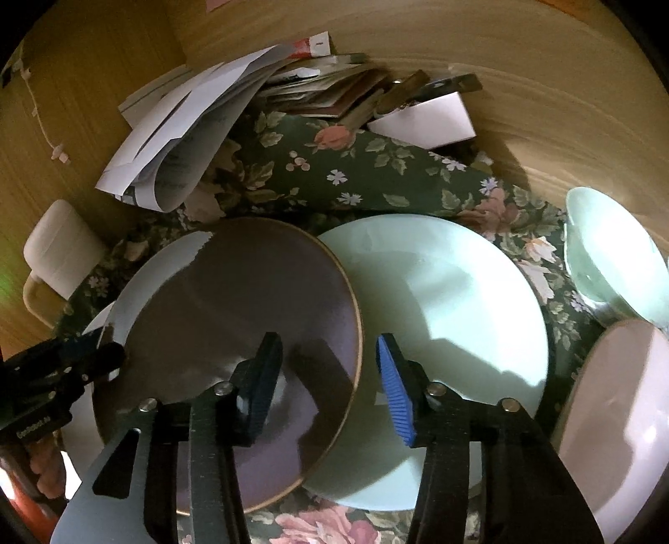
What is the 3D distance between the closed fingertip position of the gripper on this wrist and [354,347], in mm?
21

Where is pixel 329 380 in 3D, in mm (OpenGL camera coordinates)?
(1, -46, -108)

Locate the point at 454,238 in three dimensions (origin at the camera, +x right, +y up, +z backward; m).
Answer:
(0.087, 0.026, -0.161)

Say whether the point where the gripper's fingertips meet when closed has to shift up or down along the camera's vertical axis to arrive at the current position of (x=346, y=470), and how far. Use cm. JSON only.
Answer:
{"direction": "down", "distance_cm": 6.3}

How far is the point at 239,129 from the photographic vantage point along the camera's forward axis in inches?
5.59

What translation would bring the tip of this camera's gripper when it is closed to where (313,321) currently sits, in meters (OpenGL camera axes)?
(-0.008, 0.014, 0.000)

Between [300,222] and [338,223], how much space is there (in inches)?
1.23

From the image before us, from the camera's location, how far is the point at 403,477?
0.309 ft

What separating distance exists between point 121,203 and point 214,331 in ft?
0.724

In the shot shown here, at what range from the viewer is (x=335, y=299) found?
12.9 cm

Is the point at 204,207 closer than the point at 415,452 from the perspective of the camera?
No

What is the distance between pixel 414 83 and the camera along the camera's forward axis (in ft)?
0.429

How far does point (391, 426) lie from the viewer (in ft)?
0.388

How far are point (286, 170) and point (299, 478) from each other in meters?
0.166

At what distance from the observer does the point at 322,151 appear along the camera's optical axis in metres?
0.140

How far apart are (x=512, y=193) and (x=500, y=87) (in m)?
0.097

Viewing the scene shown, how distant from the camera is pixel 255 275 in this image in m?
0.162

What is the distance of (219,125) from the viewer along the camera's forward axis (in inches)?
4.86

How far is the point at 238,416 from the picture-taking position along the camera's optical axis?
6.9 cm

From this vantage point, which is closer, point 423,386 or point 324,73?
point 423,386

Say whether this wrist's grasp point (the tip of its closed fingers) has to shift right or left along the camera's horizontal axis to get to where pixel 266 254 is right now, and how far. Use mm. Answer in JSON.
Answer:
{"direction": "left", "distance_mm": 42}

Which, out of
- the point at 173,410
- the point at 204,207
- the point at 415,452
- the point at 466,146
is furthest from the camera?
the point at 204,207

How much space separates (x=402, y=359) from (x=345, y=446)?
63mm

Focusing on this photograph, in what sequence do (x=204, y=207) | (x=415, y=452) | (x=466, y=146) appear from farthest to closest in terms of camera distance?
(x=204, y=207), (x=466, y=146), (x=415, y=452)

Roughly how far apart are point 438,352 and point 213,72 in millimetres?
258

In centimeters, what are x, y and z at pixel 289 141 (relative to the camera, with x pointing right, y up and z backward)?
(-2.3, 8.1, -13.8)

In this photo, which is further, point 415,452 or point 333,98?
point 333,98
